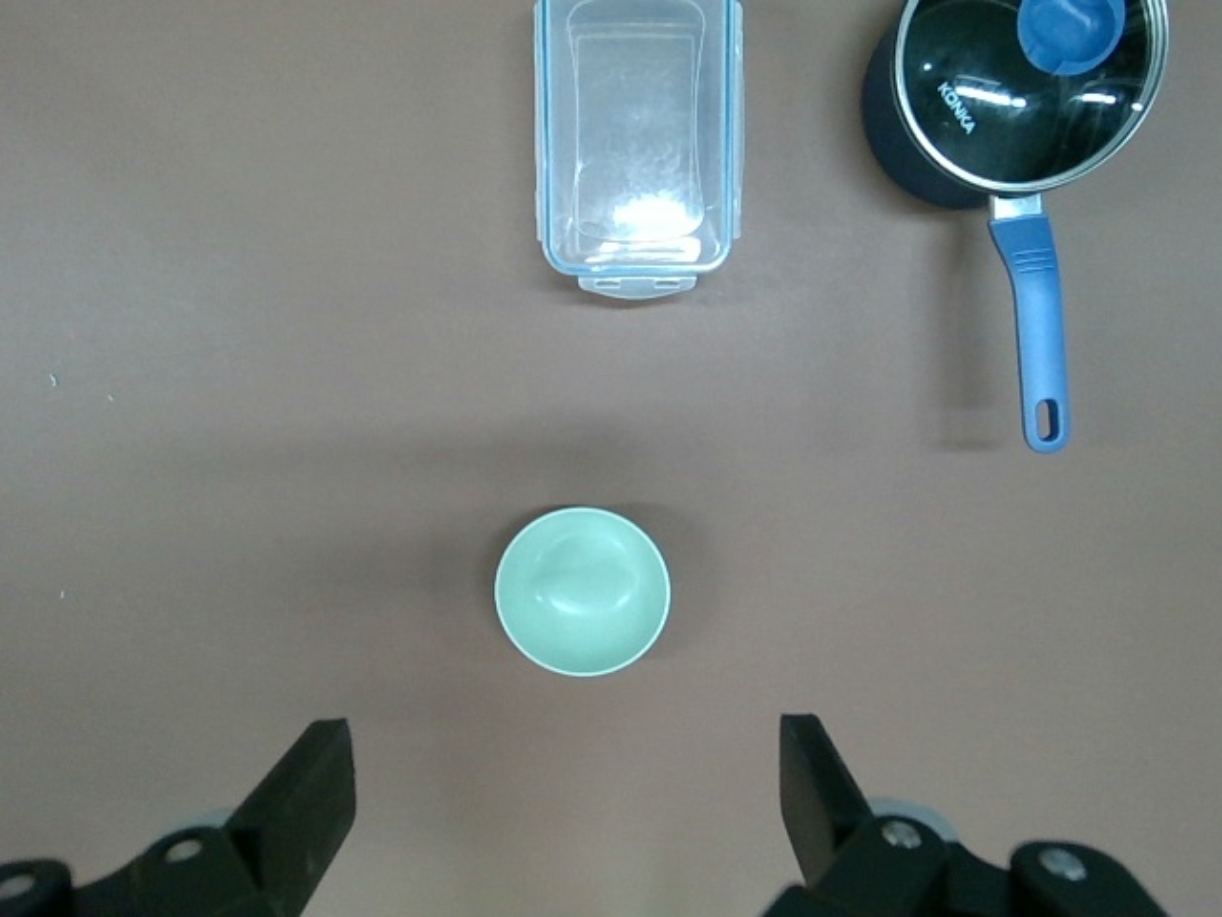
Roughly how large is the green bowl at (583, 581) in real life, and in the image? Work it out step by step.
True size ≈ 13.8 cm
Opposite edges: (495, 591), (669, 591)
Size in the image = 669 - 495 = 174 px
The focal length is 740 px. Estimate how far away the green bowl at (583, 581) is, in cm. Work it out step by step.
Distance = focal length · true size / size in the image = 740 · 13.8 / 174 = 58.7 cm
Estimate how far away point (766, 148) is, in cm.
56.5
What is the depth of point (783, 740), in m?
0.147
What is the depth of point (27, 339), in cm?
60.1
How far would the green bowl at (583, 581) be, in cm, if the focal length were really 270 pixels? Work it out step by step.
Distance = focal length · true size / size in the image = 270 · 13.8 / 174 = 21.4 cm
